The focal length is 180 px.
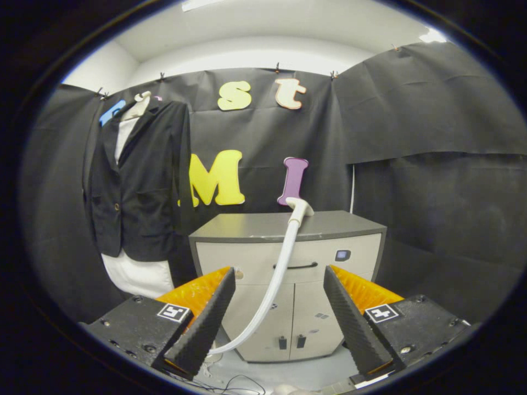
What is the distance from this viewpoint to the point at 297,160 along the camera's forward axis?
0.918m

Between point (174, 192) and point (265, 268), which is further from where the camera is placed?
point (174, 192)

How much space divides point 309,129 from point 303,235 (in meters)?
0.737

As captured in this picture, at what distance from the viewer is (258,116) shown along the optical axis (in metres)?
0.877

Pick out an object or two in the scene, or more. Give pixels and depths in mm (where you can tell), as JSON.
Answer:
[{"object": "grey cabinet", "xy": [278, 226], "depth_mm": 486}, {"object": "black jacket", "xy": [138, 181], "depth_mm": 430}, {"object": "pale hanger", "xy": [138, 105]}, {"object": "white shirt", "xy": [138, 277]}]

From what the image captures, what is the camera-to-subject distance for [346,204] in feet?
2.822

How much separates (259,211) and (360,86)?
0.989 m

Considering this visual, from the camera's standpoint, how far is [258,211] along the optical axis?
94.2cm

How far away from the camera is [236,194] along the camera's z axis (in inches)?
35.94

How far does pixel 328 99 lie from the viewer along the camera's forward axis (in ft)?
2.777

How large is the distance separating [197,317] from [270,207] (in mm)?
885

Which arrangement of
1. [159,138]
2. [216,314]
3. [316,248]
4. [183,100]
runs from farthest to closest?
1. [183,100]
2. [159,138]
3. [316,248]
4. [216,314]

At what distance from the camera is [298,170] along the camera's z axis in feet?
3.052

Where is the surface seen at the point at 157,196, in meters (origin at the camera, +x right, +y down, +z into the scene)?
(-0.303, -0.004, 0.435)

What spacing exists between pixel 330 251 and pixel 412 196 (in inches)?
19.67

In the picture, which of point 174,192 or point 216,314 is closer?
point 216,314

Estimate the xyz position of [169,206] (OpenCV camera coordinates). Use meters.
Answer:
(-0.278, 0.027, 0.466)

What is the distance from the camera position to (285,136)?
89.5 centimetres
